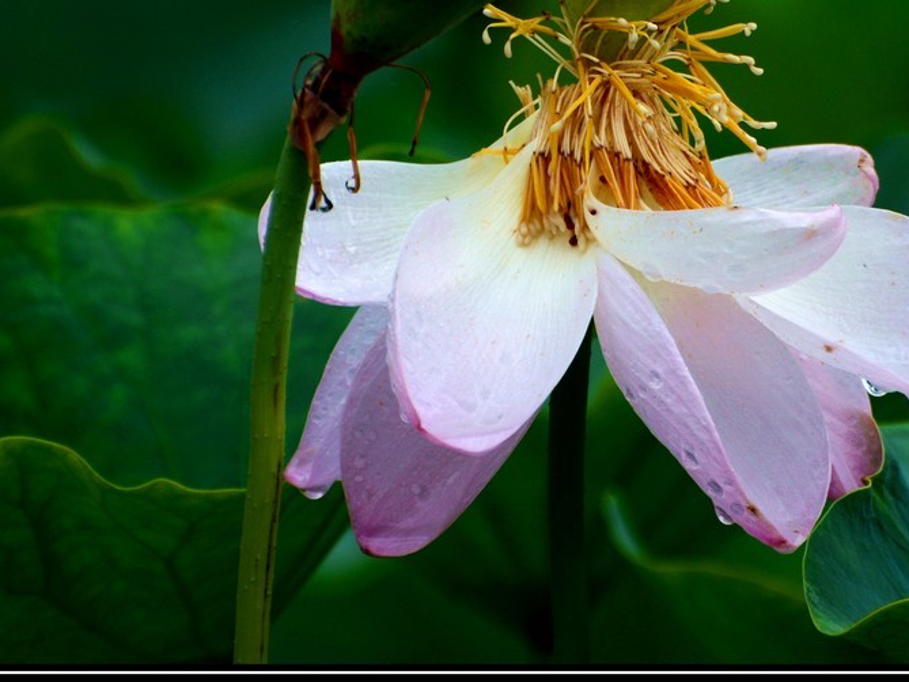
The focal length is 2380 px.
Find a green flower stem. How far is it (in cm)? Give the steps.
Pixel: (272, 408)
Edges: (247, 662), (291, 139)
Size in pixels = sqrt((291 - 247)^2 + (662 - 139)^2) = 525 px
True size ≈ 12.7 cm
Depth = focal length * true size / size in pixels = 2380 * 12.7 / 525 = 57.6 cm
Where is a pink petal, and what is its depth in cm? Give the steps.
Pixel: (485, 315)
Edges: (455, 446), (521, 152)
Size in pixels = sqrt((521 - 455)^2 + (446 - 152)^2) = 301 px
True size ≈ 7.9 cm
Depth = focal length * true size / size in pixels = 2380 * 7.9 / 301 = 62.5 cm
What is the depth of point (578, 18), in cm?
68.8
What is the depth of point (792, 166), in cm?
74.0
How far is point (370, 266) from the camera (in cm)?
65.8
